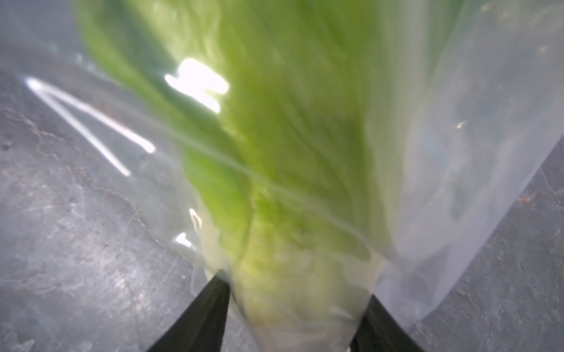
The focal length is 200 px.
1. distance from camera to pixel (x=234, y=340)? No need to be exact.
133 mm
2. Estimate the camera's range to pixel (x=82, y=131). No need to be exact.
108 mm
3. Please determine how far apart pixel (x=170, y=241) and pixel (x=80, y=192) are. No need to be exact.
53 mm
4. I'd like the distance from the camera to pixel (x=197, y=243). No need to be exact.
124 mm
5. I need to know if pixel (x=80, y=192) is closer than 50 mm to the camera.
no
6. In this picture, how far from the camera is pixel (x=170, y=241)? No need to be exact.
121 mm
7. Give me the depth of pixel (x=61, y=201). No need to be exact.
105 mm
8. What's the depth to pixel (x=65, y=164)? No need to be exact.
106 mm
